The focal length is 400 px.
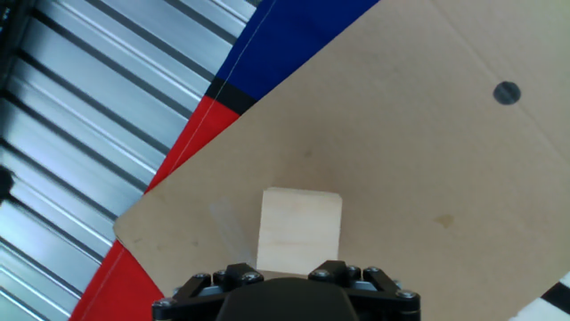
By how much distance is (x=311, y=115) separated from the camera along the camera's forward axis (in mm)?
357

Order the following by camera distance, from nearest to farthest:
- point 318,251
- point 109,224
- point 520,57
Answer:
point 318,251, point 520,57, point 109,224

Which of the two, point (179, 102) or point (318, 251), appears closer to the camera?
point (318, 251)

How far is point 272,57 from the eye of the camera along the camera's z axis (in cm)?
36.0

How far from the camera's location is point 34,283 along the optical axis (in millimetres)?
381

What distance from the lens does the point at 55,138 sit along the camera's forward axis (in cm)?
37.5

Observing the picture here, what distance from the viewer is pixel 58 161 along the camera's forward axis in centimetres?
37.6

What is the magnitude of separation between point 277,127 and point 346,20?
4.36 inches

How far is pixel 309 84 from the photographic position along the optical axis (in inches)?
14.03

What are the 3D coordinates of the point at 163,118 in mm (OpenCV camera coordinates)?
(-115, -44, 369)

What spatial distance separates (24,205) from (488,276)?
1.409ft

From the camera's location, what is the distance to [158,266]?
0.370 m

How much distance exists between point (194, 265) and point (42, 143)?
18.2 cm

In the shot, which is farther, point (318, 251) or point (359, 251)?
point (359, 251)

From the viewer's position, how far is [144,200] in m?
0.369

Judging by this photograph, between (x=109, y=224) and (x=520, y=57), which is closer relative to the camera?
(x=520, y=57)

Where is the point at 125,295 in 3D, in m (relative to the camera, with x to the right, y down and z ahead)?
(-0.152, 0.120, 0.375)

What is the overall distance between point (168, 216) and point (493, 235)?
0.952 ft

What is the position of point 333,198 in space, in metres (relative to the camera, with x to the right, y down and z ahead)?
(0.034, 0.024, 0.306)

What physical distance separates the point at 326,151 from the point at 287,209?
0.256ft

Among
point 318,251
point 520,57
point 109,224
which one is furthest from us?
point 109,224

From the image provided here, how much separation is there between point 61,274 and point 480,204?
389mm

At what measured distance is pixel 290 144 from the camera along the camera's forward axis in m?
0.359
